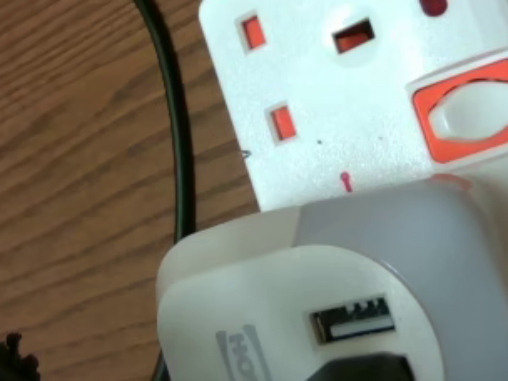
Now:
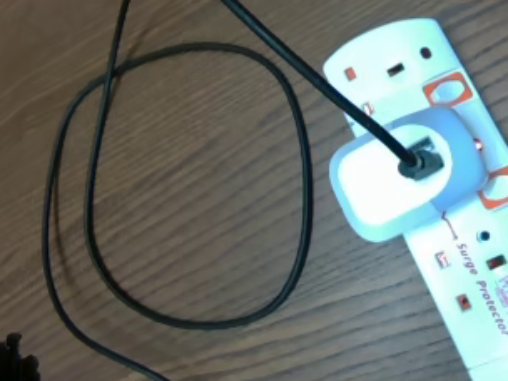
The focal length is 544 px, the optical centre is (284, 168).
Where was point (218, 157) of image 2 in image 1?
[51, 150]
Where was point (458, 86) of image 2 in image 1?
[504, 98]
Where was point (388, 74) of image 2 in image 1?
[335, 45]
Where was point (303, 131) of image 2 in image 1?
[182, 128]
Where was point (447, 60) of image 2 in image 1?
[483, 26]
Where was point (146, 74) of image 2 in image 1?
out of view
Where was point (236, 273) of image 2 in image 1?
[75, 352]
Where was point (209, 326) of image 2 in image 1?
out of view
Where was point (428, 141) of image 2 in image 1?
[384, 307]
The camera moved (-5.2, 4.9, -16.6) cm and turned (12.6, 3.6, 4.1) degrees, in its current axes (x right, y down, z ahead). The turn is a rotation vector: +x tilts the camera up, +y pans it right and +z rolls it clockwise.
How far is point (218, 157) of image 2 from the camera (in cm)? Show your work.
Same point in image 1: (51, 150)
Lens distortion: small
Without the rotation = (51, 150) rotated by (-12.6, -3.6, -4.1) degrees = (8, 291)
Parallax in x = 8 − 218 = -210 px
Pixels from centre = 8 − 284 = -276 px
Depth = (focal length × move right − pixels from centre × move ahead) ÷ parallax = (544 × (-5.2) − (-276) × (-16.6)) ÷ (-210) = (-2828.8 − 4581.6) ÷ (-210) = -7410.4 ÷ (-210) = 35.3 cm
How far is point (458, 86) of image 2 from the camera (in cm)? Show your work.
Same point in image 1: (504, 98)
Lens distortion: small
Without the rotation = (504, 98) rotated by (-12.6, -3.6, -4.1) degrees = (463, 204)
Parallax in y = 204 − 86 = 118 px
Pixels from centre = 204 − 168 = 36 px
Depth = (focal length × move down − pixels from centre × move ahead) ÷ parallax = (544 × 4.9 − 36 × (-16.6)) ÷ 118 = (2665.6 − (-597.6)) ÷ 118 = 3263.2 ÷ 118 = 27.7 cm
